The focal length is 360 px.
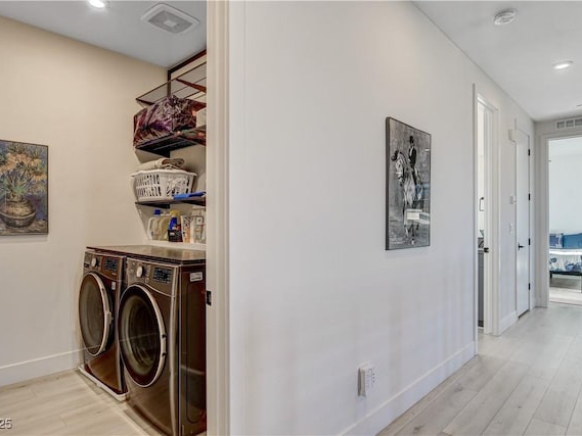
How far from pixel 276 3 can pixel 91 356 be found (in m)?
2.47

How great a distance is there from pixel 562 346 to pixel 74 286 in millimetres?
4301

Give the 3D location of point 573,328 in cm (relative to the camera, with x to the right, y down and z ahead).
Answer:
(309, 121, 405)

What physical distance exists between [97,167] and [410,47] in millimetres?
2478

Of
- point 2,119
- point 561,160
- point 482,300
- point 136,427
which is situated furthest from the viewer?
point 561,160

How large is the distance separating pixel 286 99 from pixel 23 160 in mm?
2103

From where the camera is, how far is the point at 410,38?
234 cm

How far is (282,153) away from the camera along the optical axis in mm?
1489

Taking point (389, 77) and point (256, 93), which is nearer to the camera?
point (256, 93)

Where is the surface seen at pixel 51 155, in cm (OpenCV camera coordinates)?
(-177, -46, 263)

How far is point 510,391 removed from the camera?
250cm

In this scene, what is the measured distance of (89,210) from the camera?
9.24ft

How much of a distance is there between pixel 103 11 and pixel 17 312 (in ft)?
7.01

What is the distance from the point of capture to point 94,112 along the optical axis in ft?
9.34

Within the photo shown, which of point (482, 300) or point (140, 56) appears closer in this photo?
point (140, 56)

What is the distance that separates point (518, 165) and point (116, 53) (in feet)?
14.8

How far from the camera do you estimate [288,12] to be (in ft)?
5.01

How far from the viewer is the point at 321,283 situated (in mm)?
1653

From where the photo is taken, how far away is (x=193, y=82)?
9.49 feet

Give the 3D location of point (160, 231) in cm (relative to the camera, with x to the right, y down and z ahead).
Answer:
(-110, 11, 300)

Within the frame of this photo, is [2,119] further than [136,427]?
Yes

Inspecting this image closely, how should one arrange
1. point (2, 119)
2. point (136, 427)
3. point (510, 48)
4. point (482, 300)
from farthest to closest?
point (482, 300) > point (510, 48) > point (2, 119) > point (136, 427)

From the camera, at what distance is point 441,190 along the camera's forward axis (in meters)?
2.68
